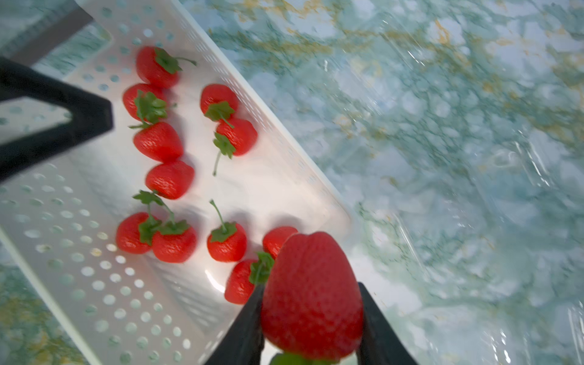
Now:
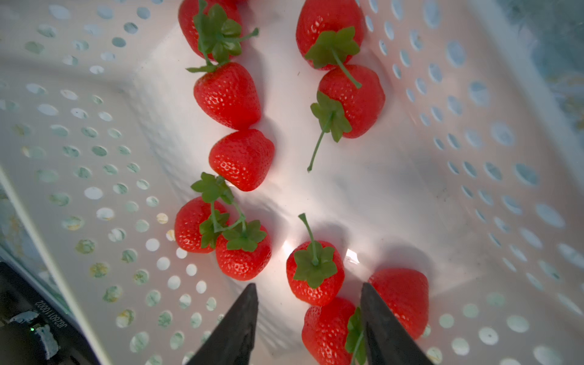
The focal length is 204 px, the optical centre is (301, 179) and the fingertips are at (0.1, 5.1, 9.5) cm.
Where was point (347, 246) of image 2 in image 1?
[249, 225]
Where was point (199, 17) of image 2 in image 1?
[138, 98]
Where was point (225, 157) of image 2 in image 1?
[158, 175]
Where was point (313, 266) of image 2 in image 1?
[223, 233]
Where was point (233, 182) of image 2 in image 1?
[164, 194]
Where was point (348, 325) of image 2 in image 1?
[251, 268]
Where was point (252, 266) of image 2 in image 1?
[181, 246]
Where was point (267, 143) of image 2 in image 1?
[188, 167]
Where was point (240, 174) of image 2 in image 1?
[169, 185]
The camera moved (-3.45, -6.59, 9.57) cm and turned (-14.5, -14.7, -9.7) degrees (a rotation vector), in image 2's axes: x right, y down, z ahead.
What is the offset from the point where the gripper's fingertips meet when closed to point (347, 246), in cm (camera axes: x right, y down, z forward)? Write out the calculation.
Same point in image 1: (249, 225)
Lens distortion: small
Without the rotation = (249, 225) rotated by (14.5, 14.7, 9.7) degrees = (301, 167)
Disparity in y = 167 − 246 = -79 px
Pixels from centre = 167 − 179 = -12 px
Depth = (focal length × move down − pixels from centre × move ahead) ÷ disparity = (204 × (-6.59) − (-12) × 9.57) ÷ (-79) = (-1344.36 − (-114.84)) ÷ (-79) = -1229.52 ÷ (-79) = 15.6 cm
Right of the camera ≈ 3.5 cm
Down from the camera ≈ 4.8 cm
Offset = (right, down, depth) − fingertips = (3.5, 4.8, 15.6) − (0.1, 5.1, 9.5) = (3.4, -0.3, 6.1) cm
Between the fingers? no
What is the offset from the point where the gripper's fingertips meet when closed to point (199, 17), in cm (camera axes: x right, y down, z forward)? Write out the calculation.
Same point in image 1: (138, 98)
Lens distortion: small, but non-square pixels can throw off triangulation
Depth by eye ≈ 12.4 cm
Right of the camera ≈ -6.2 cm
Down from the camera ≈ -9.2 cm
Offset = (right, down, depth) − fingertips = (-6.2, -9.2, 12.4) − (0.1, 5.1, 9.5) = (-6.3, -14.3, 2.9) cm
Between the fingers? no
